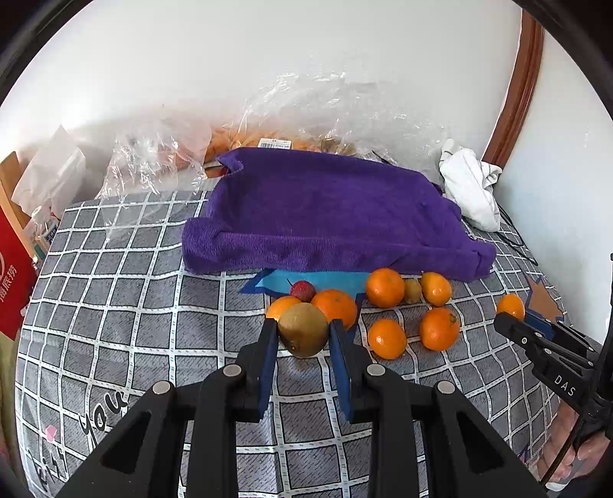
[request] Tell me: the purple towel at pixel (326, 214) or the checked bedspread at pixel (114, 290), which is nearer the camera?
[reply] checked bedspread
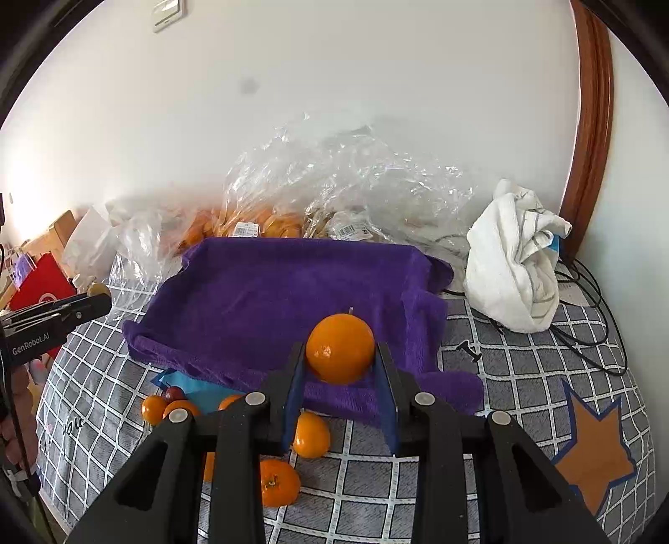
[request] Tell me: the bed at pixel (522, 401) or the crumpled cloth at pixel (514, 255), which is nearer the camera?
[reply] bed
